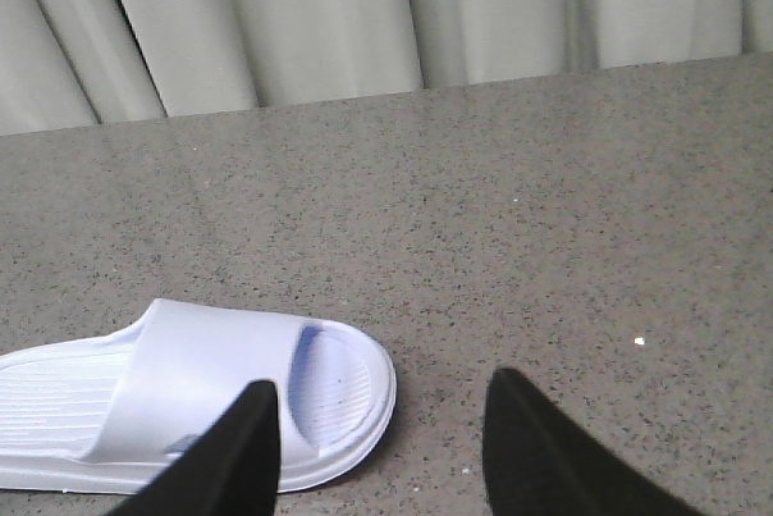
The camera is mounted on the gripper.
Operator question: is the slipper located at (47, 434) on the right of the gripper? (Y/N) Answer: N
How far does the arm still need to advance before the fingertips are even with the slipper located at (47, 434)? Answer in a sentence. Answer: Ignoring sideways offset, the slipper located at (47, 434) is ahead of the fingertips along the approach axis by 17 centimetres.
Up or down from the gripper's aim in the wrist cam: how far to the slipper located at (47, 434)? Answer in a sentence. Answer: Looking through the wrist camera, the vertical separation between the gripper's forward line and the slipper located at (47, 434) is 13 centimetres down.
